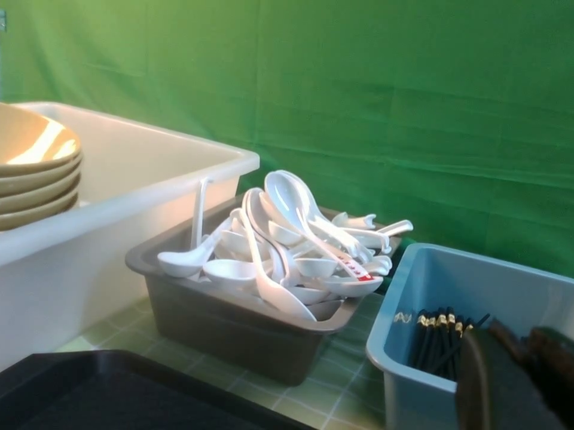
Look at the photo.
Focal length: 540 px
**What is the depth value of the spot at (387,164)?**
~27.4 in

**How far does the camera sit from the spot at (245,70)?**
~29.7 in

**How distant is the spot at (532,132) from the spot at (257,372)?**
~15.7 in

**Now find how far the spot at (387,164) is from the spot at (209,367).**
~13.3 in

